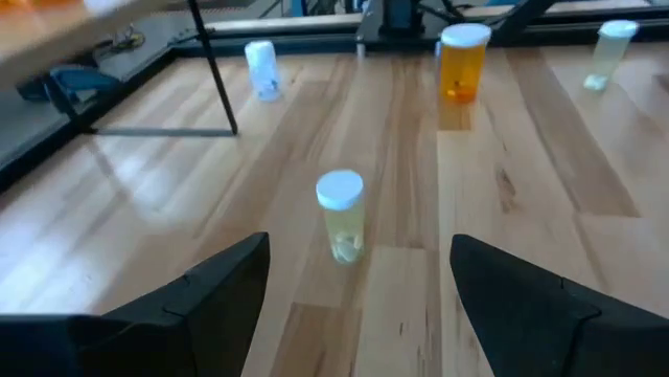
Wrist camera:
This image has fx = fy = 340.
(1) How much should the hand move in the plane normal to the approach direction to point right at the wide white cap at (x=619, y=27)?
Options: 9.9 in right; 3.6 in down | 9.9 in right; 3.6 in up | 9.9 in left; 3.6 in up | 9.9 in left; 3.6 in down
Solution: 9.9 in right; 3.6 in up
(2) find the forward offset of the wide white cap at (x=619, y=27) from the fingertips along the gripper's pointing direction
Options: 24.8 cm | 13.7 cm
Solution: 24.8 cm
